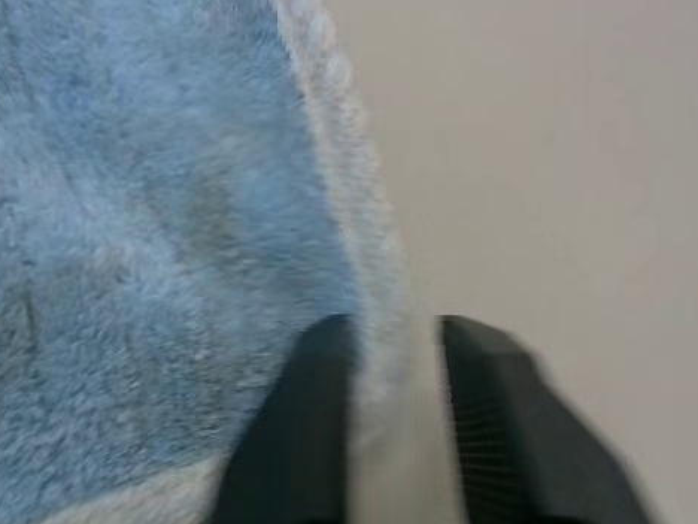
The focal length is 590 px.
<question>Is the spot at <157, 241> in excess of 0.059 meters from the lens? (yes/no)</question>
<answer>yes</answer>
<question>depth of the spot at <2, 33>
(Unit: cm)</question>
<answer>10.1 centimeters</answer>
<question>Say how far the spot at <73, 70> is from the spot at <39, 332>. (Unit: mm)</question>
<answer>49 millimeters</answer>
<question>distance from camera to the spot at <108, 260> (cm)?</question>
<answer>8.9 centimeters</answer>
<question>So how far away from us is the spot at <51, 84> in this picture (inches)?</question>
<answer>4.0 inches</answer>
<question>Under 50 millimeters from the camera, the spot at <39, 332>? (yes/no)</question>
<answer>no</answer>
